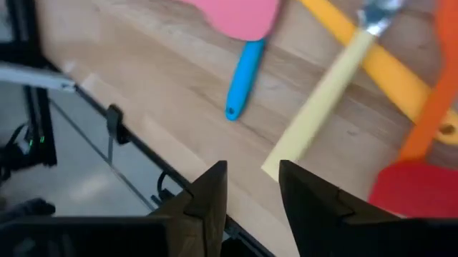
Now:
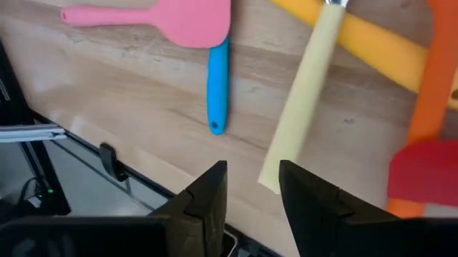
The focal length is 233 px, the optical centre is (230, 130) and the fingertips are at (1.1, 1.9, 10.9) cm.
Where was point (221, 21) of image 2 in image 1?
[263, 20]
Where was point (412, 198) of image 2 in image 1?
[389, 205]
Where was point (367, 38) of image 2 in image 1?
[386, 67]
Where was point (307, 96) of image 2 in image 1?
[324, 104]
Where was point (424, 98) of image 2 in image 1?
[419, 128]
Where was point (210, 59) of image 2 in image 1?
[243, 51]
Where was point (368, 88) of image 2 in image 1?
[375, 110]
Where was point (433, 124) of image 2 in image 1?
[420, 150]
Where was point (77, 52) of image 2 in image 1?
[113, 13]
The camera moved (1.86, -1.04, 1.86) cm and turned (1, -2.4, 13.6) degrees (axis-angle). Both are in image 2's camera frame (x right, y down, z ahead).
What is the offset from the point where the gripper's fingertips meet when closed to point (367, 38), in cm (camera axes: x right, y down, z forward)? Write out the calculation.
Same point in image 1: (386, 67)
Lens distortion: small
Corrected for the turn = (386, 67) rotated by (-1, 2.4, -13.6) degrees = (380, 33)
Parallax in x = 380 - 367 = 13 px
Pixels from centre = 380 - 230 = 150 px
Depth = (focal length * move right - pixels from centre * move ahead) / parallax = (233 * 1.86 - 150 * 1.86) / 13 = (433.38 - 279) / 13 = 154.38 / 13 = 11.9 cm
Right of the camera = (x - centre x) * depth / focal length = (367 - 230) * 11.9 / 233 = 7.0 cm
Down from the camera = (y - centre y) * depth / focal length = (38 - 130) * 11.9 / 233 = -4.7 cm
Offset = (right, down, depth) - fingertips = (7.0, -4.7, 11.9) - (1.1, 1.9, 10.9) = (5.9, -6.6, 1.0) cm
Between the fingers? no
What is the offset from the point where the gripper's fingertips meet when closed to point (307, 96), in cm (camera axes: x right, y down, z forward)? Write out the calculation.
Same point in image 1: (324, 104)
Lens distortion: small
Corrected for the turn = (324, 104) rotated by (-1, 2.4, -13.6) degrees = (327, 85)
Parallax in x = 327 - 307 = 20 px
Pixels from centre = 327 - 230 = 97 px
Depth = (focal length * move right - pixels from centre * move ahead) / parallax = (233 * 1.86 - 97 * 1.86) / 20 = (433.38 - 180.42) / 20 = 252.96 / 20 = 12.6 cm
Right of the camera = (x - centre x) * depth / focal length = (307 - 230) * 12.6 / 233 = 4.2 cm
Down from the camera = (y - centre y) * depth / focal length = (96 - 130) * 12.6 / 233 = -1.8 cm
Offset = (right, down, depth) - fingertips = (4.2, -1.8, 12.6) - (1.1, 1.9, 10.9) = (3.1, -3.7, 1.7) cm
Between the fingers? no
